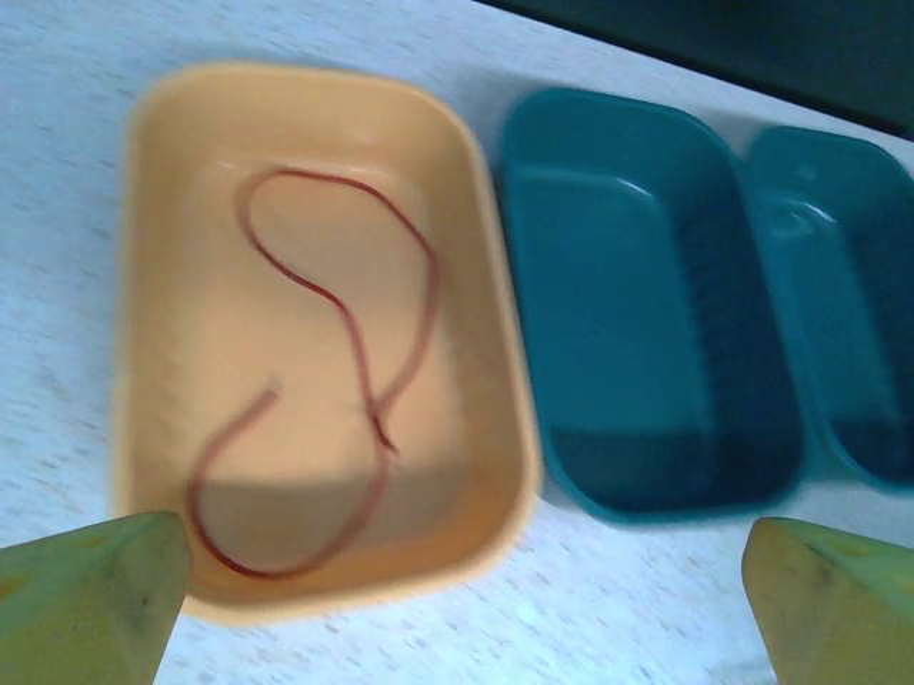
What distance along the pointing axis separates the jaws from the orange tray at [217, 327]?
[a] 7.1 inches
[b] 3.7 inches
a
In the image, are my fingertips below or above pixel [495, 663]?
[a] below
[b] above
b
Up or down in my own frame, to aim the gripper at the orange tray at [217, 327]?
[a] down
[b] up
a
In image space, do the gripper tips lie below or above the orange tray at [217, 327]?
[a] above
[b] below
b
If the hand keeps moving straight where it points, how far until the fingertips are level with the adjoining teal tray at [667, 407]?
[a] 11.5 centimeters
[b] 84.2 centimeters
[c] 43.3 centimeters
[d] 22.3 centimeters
d
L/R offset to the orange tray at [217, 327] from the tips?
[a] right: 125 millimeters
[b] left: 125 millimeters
b
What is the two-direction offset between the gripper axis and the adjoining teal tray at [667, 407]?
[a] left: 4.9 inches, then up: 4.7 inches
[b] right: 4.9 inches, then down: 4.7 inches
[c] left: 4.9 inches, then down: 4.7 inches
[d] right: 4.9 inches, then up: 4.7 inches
b
